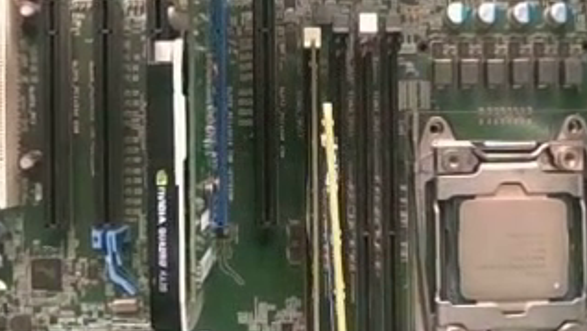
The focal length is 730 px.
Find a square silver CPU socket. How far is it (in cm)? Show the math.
Pixel: (515, 235)
Edge pixels: (458, 248), (569, 248)
Apparent span = 569 − 458 = 111 px
True span ≈ 4.4 cm
Depth = focal length × true span ÷ apparent span = 730 × 4.4 ÷ 111 = 28.9 cm
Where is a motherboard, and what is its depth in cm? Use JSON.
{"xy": [257, 143], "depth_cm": 28.6}
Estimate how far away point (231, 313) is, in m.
0.289
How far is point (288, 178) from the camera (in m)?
0.290
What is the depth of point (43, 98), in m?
0.283
